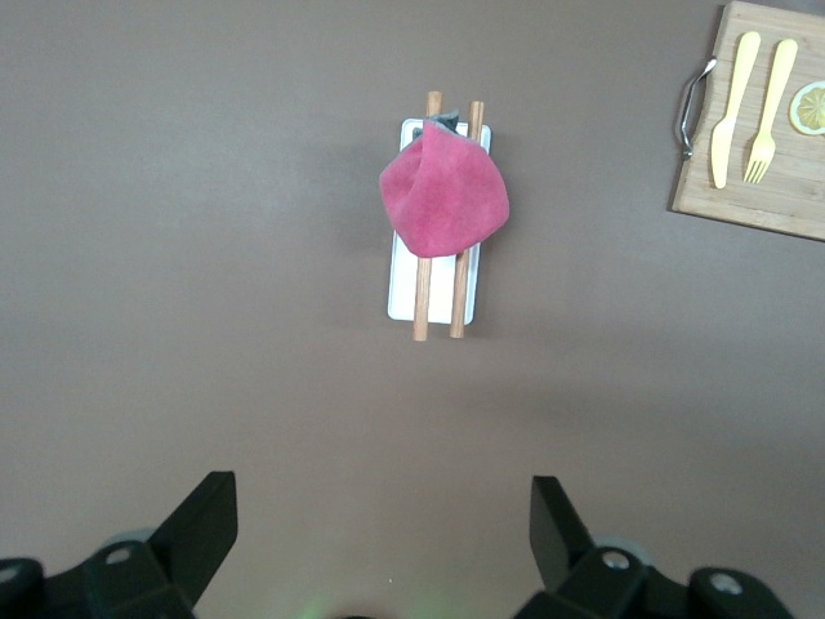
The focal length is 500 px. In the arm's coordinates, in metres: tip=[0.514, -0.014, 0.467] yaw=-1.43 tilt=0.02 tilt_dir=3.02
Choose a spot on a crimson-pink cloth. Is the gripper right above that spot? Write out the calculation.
Crimson-pink cloth: at (445, 194)
Spot straight below the gripper: (411, 323)
Offset right in the picture: about 0.038 m
Offset up in the picture: about 0.138 m
Picture right, in the arm's axes = (cos(yaw), sin(yaw)) = (cos(-1.43), sin(-1.43)) = (0.140, -0.990)
Picture up, in the arm's axes = (-sin(yaw), cos(yaw)) = (0.990, 0.140)
Move = offset right * picture right + offset up * picture up = 0.038 * (0.140, -0.990) + 0.138 * (0.990, 0.140) = (0.142, -0.018) m
Target = tip + move = (0.514, -0.014) + (0.142, -0.018) = (0.656, -0.032) m
Length of the move = sqrt(0.142^2 + (-0.018)^2) = 0.143 m
Lined up (within 0.02 m)? 0.143 >= 0.02, so no
